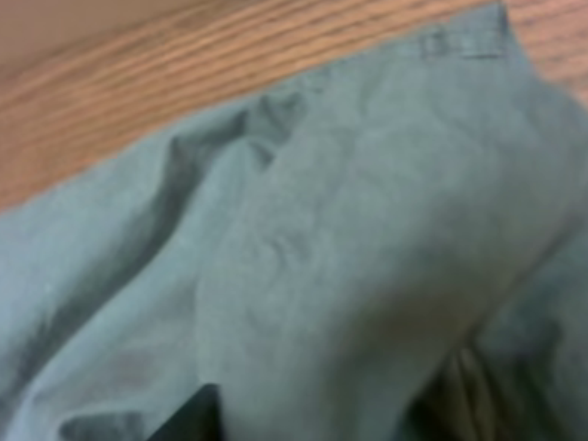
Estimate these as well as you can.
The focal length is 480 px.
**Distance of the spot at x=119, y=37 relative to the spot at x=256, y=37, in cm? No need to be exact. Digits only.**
8

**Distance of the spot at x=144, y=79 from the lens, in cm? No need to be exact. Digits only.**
23

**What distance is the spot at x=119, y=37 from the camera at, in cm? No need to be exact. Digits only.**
24

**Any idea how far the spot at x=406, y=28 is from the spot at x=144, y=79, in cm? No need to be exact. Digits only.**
12

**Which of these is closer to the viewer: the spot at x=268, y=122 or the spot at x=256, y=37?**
spot at x=268, y=122

